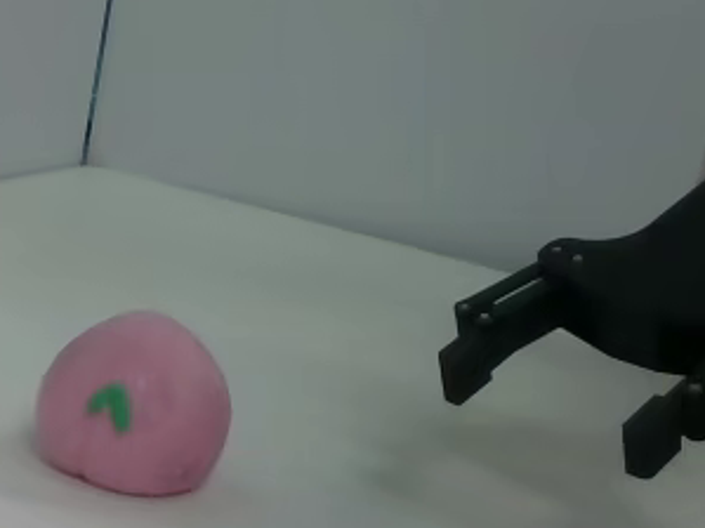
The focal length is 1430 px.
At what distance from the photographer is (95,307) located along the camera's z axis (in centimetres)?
61.5

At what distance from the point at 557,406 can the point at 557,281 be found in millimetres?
145

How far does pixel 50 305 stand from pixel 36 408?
0.534ft

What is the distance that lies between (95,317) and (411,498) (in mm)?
185

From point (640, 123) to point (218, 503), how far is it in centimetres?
42.1

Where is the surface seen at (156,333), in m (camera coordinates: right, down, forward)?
(-0.060, 0.022, 0.441)

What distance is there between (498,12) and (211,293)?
24.4 centimetres

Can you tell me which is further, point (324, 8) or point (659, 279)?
point (324, 8)

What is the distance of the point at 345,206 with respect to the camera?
839 millimetres

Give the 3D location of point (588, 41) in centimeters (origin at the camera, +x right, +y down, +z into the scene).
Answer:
(12.5, -11.9, 78.7)

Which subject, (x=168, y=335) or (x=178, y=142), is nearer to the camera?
(x=168, y=335)

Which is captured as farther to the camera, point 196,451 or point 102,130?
point 102,130

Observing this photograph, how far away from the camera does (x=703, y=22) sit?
0.772 meters

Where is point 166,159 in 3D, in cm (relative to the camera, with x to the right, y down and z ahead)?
(-11.2, -6.4, 86.1)

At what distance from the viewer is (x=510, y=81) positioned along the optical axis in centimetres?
80.1

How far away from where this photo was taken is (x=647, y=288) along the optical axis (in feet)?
1.494

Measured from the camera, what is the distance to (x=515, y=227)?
2.678ft

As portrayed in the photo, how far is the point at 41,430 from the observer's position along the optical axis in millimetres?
448

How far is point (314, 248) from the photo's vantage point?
0.792 metres

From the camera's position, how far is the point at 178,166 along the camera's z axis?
86.0 cm

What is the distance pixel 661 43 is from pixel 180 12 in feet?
0.887
